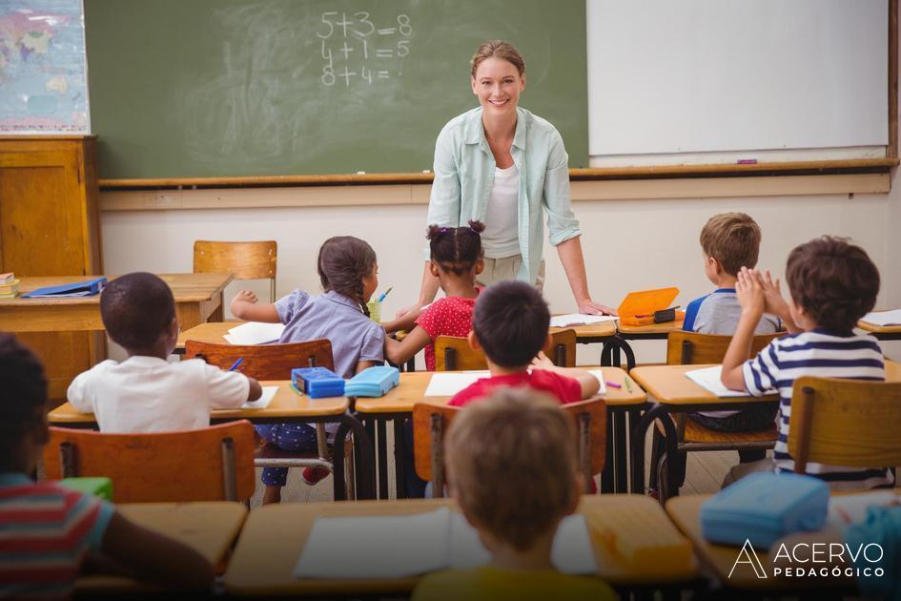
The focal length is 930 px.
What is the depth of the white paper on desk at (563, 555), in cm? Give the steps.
Endpoints: (449, 542), (591, 544)
Real size ≈ 22.5 cm
Apparent size = √((591 − 449)² + (544 − 542)²) = 142 px
Depth = focal length × real size / apparent size = 930 × 22.5 / 142 = 147.4 cm
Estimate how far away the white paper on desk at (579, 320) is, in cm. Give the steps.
Endpoints: (549, 324), (617, 317)
Real size ≈ 25.9 cm
Apparent size = √((617 − 549)² + (324 − 317)²) = 68 px
Depth = focal length × real size / apparent size = 930 × 25.9 / 68 = 354.2 cm
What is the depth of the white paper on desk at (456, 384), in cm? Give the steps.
Endpoints: (430, 378), (488, 376)
Real size ≈ 16.3 cm
Apparent size = √((488 − 430)² + (378 − 376)²) = 58 px
Depth = focal length × real size / apparent size = 930 × 16.3 / 58 = 261.4 cm
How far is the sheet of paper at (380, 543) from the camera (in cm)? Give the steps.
Endpoints: (301, 552), (448, 540)
Real size ≈ 23.8 cm
Apparent size = √((448 − 301)² + (552 − 540)²) = 147 px
Depth = focal length × real size / apparent size = 930 × 23.8 / 147 = 150.6 cm
